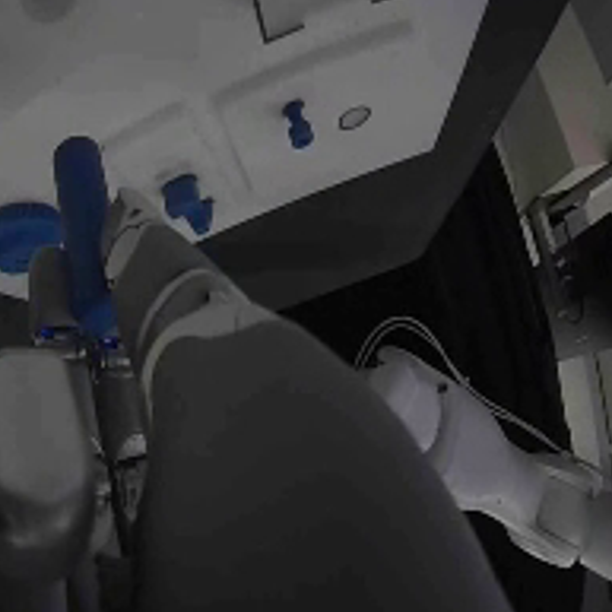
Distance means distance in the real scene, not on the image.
range the point at (201, 144) to the point at (220, 128)	14 mm
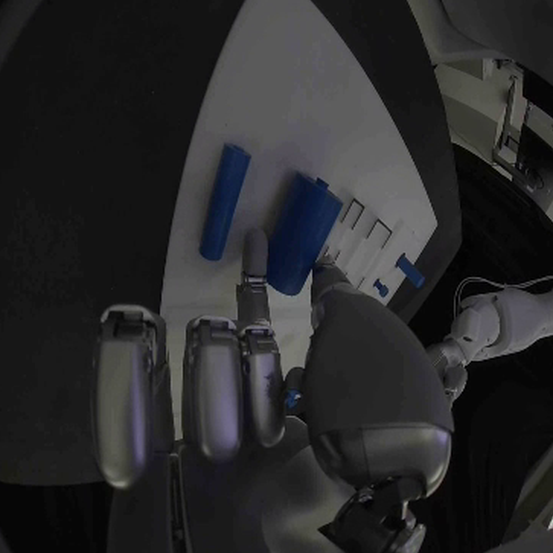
range the thick cylinder at (300, 233) to the thin cylinder at (224, 200)	46 mm
